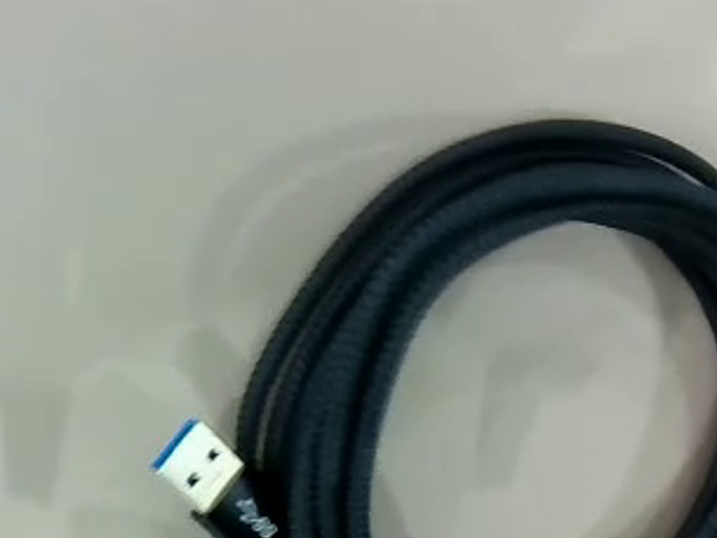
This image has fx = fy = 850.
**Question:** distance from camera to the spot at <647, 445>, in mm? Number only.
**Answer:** 177

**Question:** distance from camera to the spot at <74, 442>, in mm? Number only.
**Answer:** 155

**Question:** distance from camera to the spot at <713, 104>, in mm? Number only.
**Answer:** 168

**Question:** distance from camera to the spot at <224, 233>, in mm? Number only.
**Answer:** 155

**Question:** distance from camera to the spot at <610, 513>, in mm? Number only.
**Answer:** 178

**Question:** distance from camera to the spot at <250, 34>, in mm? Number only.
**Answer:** 150

